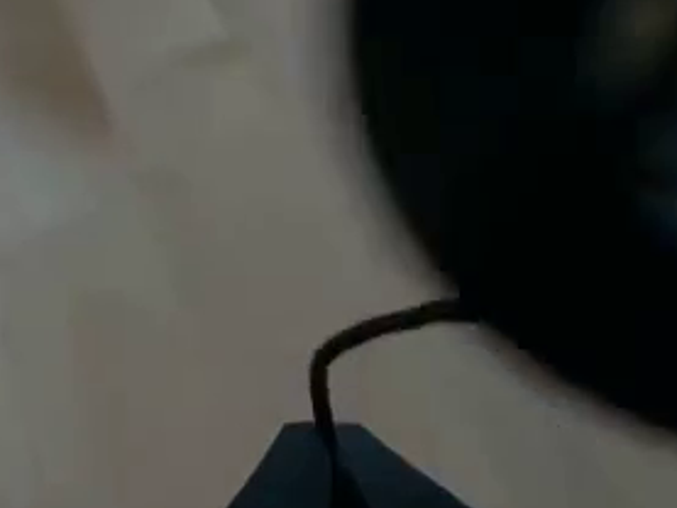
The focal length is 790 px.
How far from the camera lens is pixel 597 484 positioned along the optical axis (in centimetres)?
15.2

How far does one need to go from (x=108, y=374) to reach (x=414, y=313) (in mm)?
69

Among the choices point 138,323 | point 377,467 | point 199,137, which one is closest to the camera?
point 377,467

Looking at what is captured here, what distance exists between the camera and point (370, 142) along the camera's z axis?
214 millimetres

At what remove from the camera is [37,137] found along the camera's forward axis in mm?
226

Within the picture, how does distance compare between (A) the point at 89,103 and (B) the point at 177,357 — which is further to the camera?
(A) the point at 89,103

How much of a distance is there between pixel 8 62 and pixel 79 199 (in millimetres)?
72

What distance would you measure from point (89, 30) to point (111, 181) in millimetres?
73

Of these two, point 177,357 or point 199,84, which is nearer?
point 177,357

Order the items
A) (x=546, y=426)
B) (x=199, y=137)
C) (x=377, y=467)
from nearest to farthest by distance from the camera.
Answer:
(x=377, y=467) < (x=546, y=426) < (x=199, y=137)

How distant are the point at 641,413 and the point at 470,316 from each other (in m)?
0.039

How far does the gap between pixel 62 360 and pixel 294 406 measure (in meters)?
0.055

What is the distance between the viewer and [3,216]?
0.676ft

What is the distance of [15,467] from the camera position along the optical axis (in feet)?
0.521

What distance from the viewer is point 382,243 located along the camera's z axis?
193 mm

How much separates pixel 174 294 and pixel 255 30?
0.101 metres

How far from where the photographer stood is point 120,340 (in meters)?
0.178

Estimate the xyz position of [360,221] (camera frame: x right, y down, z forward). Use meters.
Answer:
(0.005, -0.008, 0.198)

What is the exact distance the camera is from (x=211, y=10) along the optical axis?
259 millimetres

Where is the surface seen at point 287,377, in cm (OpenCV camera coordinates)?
(-1.1, 2.7, 17.0)

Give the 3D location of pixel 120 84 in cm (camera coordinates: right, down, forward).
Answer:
(-6.6, -5.1, 23.8)

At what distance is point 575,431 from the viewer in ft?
0.521

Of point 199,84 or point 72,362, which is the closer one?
point 72,362
